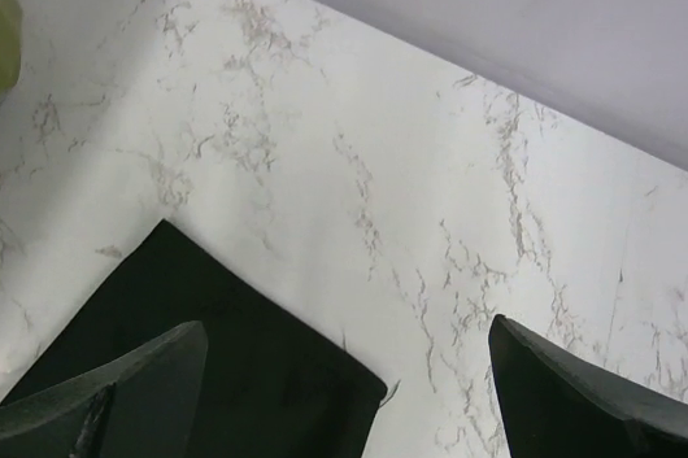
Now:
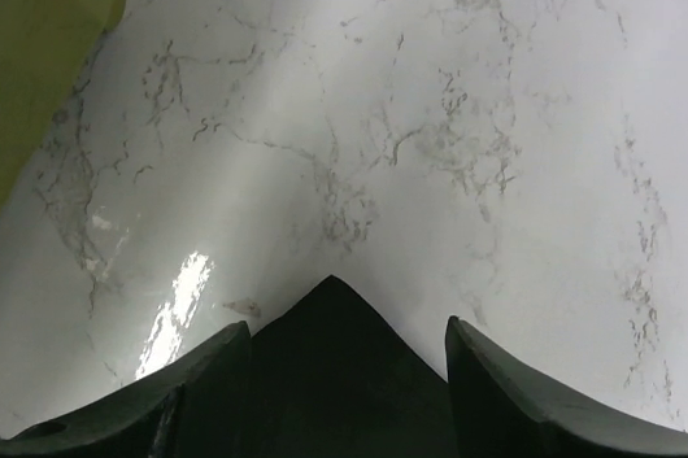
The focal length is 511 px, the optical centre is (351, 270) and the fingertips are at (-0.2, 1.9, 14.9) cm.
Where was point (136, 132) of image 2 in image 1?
[30, 149]
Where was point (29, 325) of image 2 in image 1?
out of view
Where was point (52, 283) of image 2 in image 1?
out of view
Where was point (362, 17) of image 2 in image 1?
[170, 77]
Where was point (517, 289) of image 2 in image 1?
[288, 225]
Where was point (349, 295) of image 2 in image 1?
[176, 232]
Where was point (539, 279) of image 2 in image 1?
[301, 218]
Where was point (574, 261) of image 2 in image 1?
[321, 205]
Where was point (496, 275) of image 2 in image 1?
[274, 217]
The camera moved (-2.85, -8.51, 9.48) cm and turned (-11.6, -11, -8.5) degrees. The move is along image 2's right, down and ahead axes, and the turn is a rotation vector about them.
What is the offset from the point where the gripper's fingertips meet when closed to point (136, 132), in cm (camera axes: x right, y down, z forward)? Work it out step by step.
Same point in image 1: (30, 149)
Lens distortion: small
Without the rotation = (30, 149) rotated by (11.6, 11, 8.5) degrees = (163, 10)
Disparity in y = 10 − 132 = -122 px
Pixels from centre = 10 − 270 = -260 px
Depth = (focal length × move down − pixels from centre × move ahead) / disparity = (511 × (-8.51) − (-260) × 9.48) / (-122) = (-4348.61 − (-2464.8)) / (-122) = -1883.81 / (-122) = 15.4 cm
Right of the camera = (x − centre x) × depth / focal length = (136 − 351) × 15.4 / 511 = -6.5 cm
Down from the camera = (y − centre y) × depth / focal length = (132 − 270) × 15.4 / 511 = -4.2 cm
From the fingertips = (right, down, depth) − fingertips = (-6.5, -4.2, 15.4) − (-0.2, 1.9, 14.9) = (-6.3, -6.1, 0.5) cm
If I closed now, would that point be between the fingertips? no
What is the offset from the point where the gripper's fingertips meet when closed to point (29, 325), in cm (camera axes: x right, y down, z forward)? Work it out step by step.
Same point in image 1: out of view, so can't triangulate
Estimated depth ≈ 15.6 cm
Right of the camera ≈ -10.0 cm
Down from the camera ≈ 1.7 cm
From the fingertips = (right, down, depth) − fingertips = (-10.0, 1.7, 15.6) − (-0.2, 1.9, 14.9) = (-9.8, -0.2, 0.7) cm
If I closed now, would that point be between the fingertips? no
